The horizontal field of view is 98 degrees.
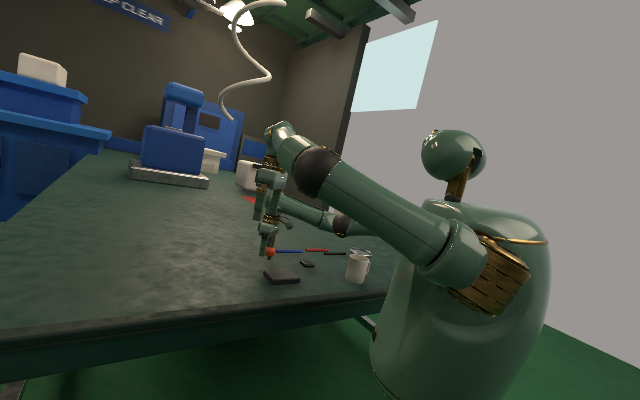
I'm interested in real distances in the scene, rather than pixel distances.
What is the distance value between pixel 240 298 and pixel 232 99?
688.5 centimetres

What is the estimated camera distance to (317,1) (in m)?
5.480

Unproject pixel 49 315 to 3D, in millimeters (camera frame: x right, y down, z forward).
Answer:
(-594, 253, 609)

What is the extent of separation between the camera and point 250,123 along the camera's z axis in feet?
23.740

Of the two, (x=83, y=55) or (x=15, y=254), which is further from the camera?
(x=83, y=55)

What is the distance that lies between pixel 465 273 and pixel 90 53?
284.71 inches

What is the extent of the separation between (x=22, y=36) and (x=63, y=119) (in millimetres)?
2657

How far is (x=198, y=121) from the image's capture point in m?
5.536

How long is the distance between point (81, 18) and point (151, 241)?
6.401 meters

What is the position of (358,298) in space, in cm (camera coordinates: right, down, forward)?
(14.2, 36.3, 102.3)

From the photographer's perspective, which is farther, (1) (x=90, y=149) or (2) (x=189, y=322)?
(1) (x=90, y=149)

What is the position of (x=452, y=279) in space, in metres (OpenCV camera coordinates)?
(0.194, 0.116, 0.406)

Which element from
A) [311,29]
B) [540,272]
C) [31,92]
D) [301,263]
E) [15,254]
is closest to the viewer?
[540,272]

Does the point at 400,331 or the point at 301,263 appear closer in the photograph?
the point at 400,331

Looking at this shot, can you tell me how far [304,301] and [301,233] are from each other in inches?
38.78

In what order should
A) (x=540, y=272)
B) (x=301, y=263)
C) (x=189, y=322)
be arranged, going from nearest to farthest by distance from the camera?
(x=540, y=272), (x=189, y=322), (x=301, y=263)

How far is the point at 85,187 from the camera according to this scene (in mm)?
1774

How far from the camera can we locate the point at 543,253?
1.675 feet

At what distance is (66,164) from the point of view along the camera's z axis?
3.302 metres

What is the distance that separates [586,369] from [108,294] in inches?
162.38

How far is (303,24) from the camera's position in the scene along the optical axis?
21.605 ft

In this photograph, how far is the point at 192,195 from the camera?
2306 mm

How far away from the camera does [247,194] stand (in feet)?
10.054
